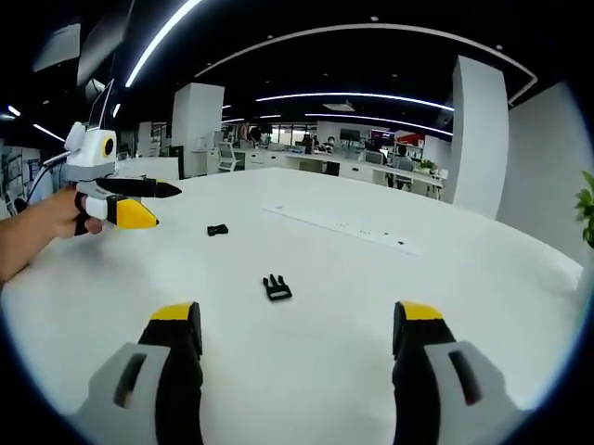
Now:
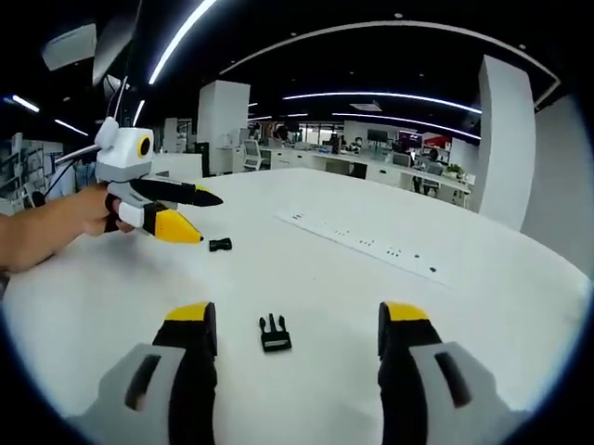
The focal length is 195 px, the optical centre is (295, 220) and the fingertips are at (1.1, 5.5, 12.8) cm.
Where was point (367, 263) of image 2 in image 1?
[349, 245]
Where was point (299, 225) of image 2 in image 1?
[283, 214]
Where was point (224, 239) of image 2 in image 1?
[220, 226]
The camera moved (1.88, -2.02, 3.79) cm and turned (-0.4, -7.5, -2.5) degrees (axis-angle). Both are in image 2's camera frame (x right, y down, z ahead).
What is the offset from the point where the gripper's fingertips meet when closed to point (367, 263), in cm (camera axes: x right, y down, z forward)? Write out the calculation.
In image 1: (349, 245)
Lens distortion: too large to triangulate
Depth by eye ≈ 21.4 cm
Right of the camera ≈ 8.3 cm
Down from the camera ≈ 5.1 cm
Offset = (right, down, depth) − fingertips = (8.3, 5.1, 21.4) − (1.1, 5.5, 12.8) = (7.2, -0.4, 8.6) cm
Between the fingers? no
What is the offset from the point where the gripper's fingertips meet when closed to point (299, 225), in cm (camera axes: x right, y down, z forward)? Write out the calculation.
In image 1: (283, 214)
Lens distortion: small
Corrected for the turn = (283, 214) rotated by (0.4, 7.5, 2.5) degrees = (309, 213)
Shift in y = 213 − 225 = -12 px
Pixels from centre = 213 − 220 = -7 px
Depth = (focal length × move down − pixels from centre × move ahead) ÷ shift = (195 × (-2.02) − (-7) × 3.79) ÷ (-12) = (-393.9 − (-26.53)) ÷ (-12) = -367.37 ÷ (-12) = 30.6 cm
Right of the camera = (x − centre x) × depth ÷ focal length = (299 − 295) × 30.6 ÷ 195 = 0.6 cm
Down from the camera = (y − centre y) × depth ÷ focal length = (225 − 220) × 30.6 ÷ 195 = 0.8 cm
Offset = (right, down, depth) − fingertips = (0.6, 0.8, 30.6) − (1.1, 5.5, 12.8) = (-0.5, -4.7, 17.8) cm
Between the fingers? no
